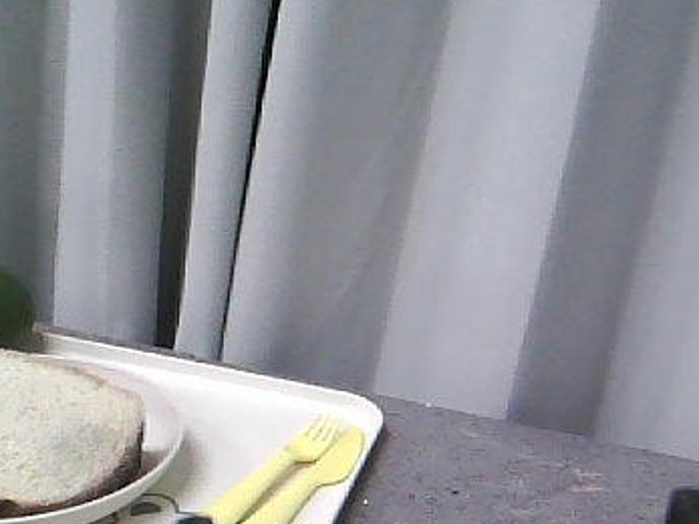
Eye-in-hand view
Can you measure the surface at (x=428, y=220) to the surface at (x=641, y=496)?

The distance is about 246mm.

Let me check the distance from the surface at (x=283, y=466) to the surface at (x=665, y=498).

I get 251mm.

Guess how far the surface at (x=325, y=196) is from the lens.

The surface at (x=325, y=196) sits about 720mm away.

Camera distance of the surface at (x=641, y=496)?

That's 631mm.

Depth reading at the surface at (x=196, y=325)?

It's roughly 752mm from the lens.

